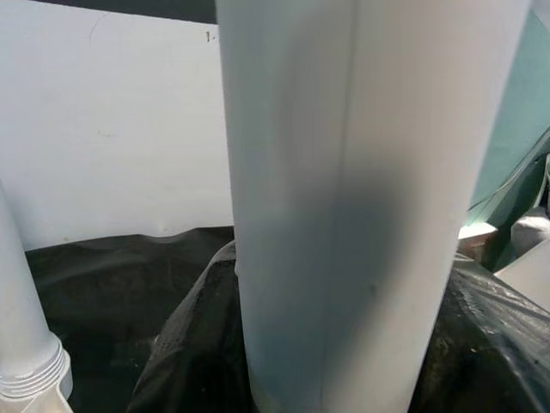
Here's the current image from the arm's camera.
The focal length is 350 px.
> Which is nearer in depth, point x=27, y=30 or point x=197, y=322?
point x=197, y=322
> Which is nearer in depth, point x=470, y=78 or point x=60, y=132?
point x=470, y=78
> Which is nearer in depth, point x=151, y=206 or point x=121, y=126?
point x=121, y=126
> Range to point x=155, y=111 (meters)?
0.499
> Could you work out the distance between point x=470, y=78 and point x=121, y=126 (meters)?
0.506
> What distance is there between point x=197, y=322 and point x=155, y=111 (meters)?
0.493
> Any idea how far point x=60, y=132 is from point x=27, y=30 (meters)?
0.117
